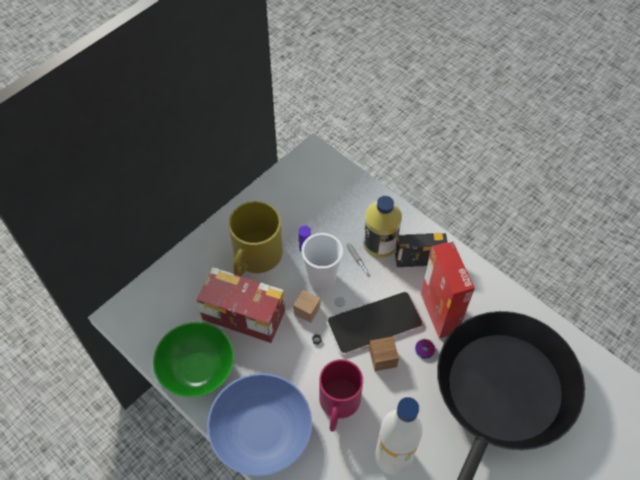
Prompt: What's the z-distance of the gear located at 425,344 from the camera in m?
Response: 1.32 metres

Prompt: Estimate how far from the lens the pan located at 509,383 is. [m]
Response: 1.29 metres

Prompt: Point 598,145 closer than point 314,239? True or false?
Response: false

